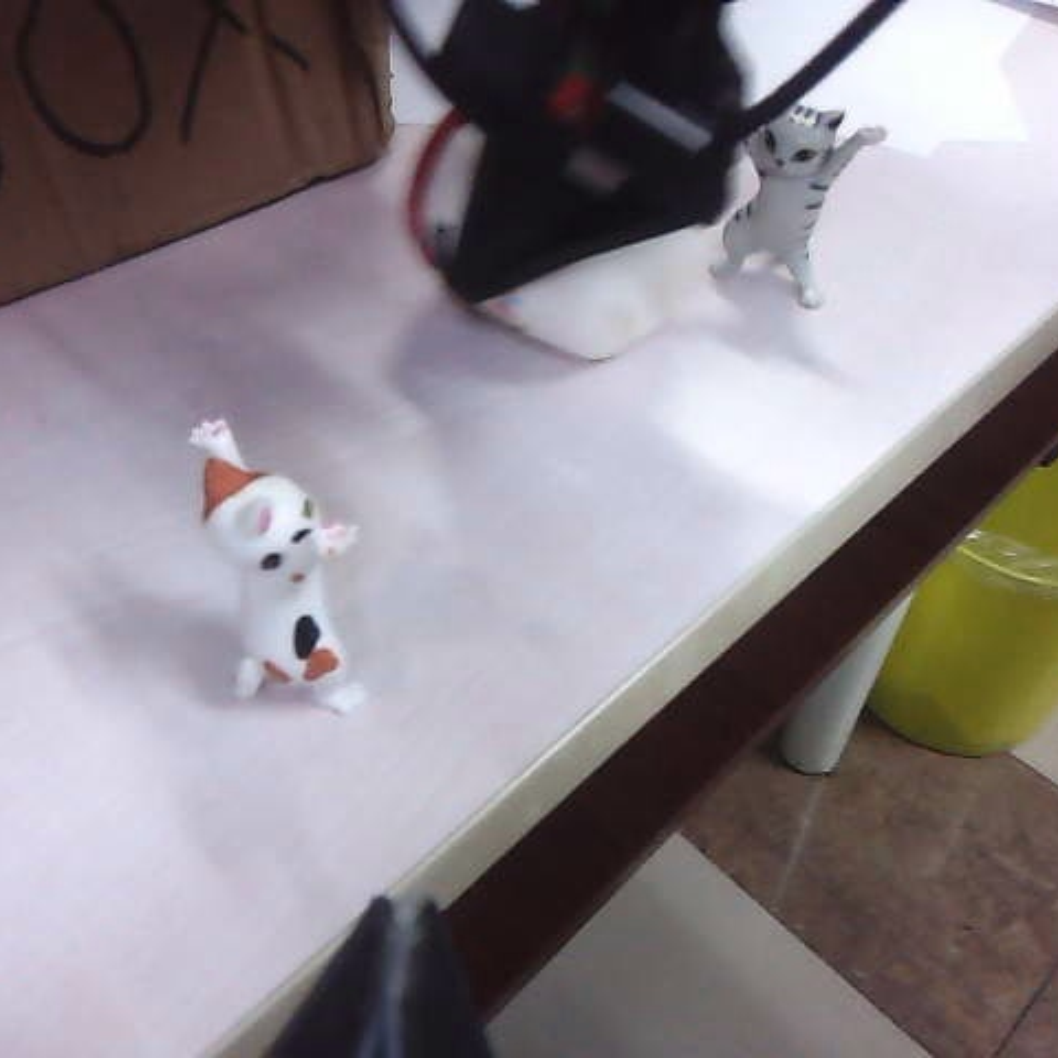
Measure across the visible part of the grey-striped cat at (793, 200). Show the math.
Physical span ~ 4.2 cm
Edge pixels: (771, 256), (829, 110)
Apparent span = sqrt((829 - 771)**2 + (256 - 110)**2) = 157 px
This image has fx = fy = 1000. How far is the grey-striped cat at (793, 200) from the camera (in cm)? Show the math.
Distance from the camera = focal length * physical span / apparent span = 1000 * 4.2 / 157 = 26.8 cm
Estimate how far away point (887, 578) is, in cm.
26.7
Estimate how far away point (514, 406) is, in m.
0.264
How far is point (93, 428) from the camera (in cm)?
26.4
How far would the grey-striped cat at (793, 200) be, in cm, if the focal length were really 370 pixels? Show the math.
Distance from the camera = focal length * physical span / apparent span = 370 * 4.2 / 157 = 9.9 cm
